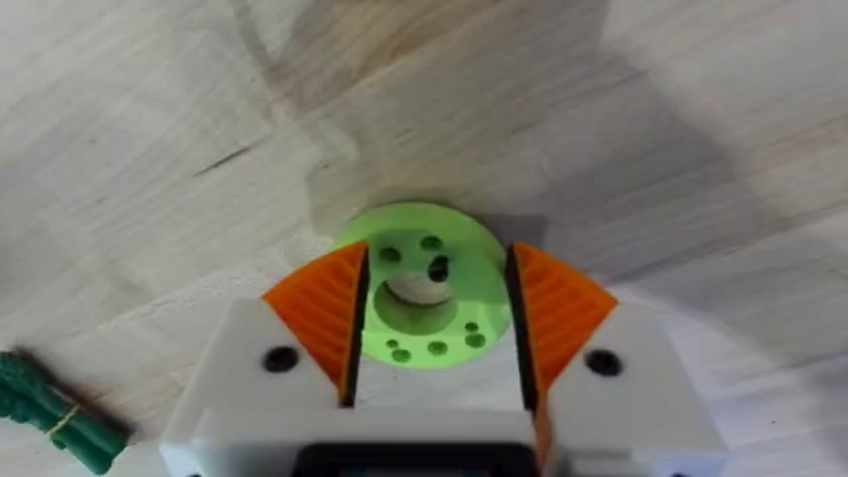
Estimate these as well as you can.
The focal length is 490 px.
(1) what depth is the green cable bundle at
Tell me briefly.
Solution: Along the camera's viewing axis, the green cable bundle is 0.295 meters out.
